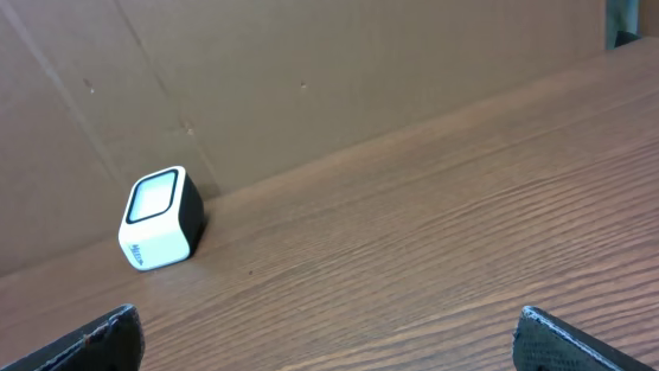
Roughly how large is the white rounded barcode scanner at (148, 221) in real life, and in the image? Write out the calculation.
True size ≈ 11.5 cm
Endpoints: (119, 232), (202, 204)
Apparent size = √((202 − 119)² + (232 − 204)²) = 88 px
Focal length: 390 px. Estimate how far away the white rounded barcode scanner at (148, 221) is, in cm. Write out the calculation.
Distance from the camera = focal length × true size / apparent size = 390 × 11.5 / 88 = 51.0 cm
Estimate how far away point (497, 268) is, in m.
0.32
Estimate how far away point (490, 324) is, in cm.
28.1
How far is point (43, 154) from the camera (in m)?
0.60
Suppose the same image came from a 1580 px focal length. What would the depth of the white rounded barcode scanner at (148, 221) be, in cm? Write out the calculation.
Distance from the camera = focal length × true size / apparent size = 1580 × 11.5 / 88 = 206.5 cm
